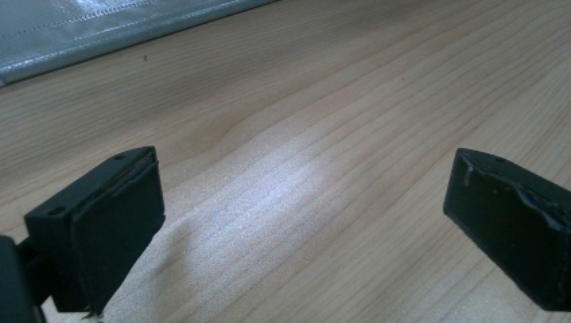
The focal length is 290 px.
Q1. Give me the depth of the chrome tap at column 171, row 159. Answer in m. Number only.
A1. chrome tap not found

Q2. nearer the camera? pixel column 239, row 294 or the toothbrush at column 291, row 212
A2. not visible

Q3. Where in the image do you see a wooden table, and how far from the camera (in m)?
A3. column 337, row 101, 0.161 metres

